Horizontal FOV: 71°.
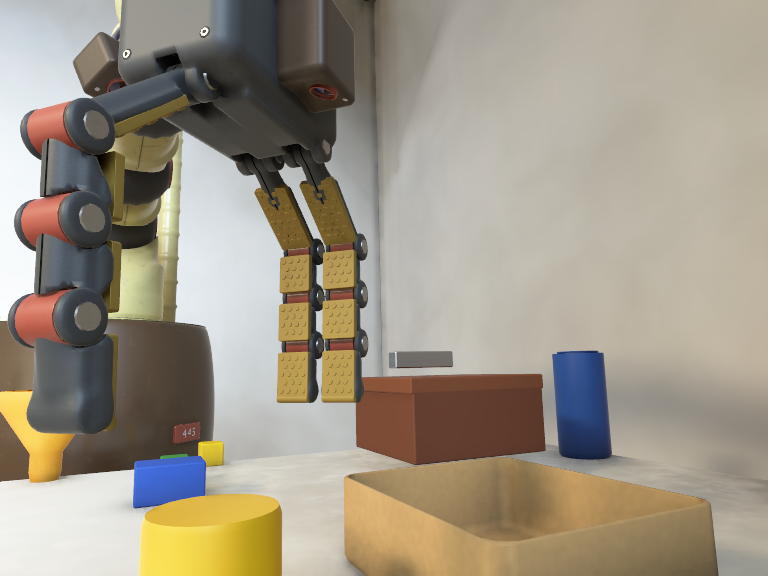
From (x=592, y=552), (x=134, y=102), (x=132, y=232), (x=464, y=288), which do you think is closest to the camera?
(x=134, y=102)

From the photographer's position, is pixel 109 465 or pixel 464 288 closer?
pixel 109 465

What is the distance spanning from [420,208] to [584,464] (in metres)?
1.558

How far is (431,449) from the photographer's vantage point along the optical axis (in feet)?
1.589

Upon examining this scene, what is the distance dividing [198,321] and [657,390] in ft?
5.213

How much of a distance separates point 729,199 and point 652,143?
224mm

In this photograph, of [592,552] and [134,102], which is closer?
[134,102]

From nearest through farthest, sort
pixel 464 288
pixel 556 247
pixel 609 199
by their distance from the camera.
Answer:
pixel 609 199, pixel 556 247, pixel 464 288

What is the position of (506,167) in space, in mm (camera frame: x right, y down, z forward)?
(368, -362, 1612)

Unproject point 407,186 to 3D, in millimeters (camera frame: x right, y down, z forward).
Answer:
(97, -417, 2203)

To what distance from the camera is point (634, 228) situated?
46.75 inches

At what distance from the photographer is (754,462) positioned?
939mm

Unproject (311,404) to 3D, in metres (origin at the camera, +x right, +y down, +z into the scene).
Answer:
(-0.297, 0.477, 2.193)

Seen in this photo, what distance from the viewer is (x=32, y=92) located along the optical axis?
6.326 feet

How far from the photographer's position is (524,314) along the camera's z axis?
1509 mm

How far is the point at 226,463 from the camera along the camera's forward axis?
2.265 ft

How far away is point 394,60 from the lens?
237.2 cm

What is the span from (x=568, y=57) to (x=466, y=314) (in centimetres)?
81.1

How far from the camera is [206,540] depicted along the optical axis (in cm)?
18.3

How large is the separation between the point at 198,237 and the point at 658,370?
1670mm

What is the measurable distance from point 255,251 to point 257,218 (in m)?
0.140

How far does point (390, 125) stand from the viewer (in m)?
2.380

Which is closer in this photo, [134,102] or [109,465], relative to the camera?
[134,102]
